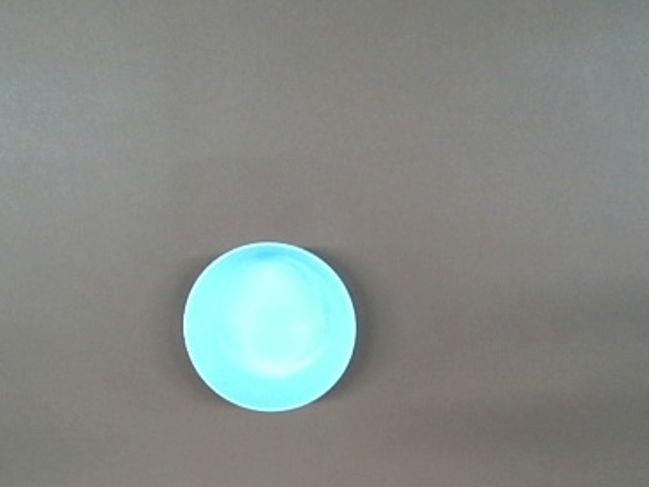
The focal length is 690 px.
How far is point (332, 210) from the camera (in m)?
0.494
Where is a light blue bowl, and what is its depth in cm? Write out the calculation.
Position in the image: (270, 313)
Edges: (184, 326), (355, 326)
Span in the image = 355 - 184 = 171 px
True span ~ 12.3 cm
Distance from the camera = focal length * true span / span in the image = 690 * 12.3 / 171 = 49.6 cm
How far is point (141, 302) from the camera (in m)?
0.515
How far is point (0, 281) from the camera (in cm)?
51.4
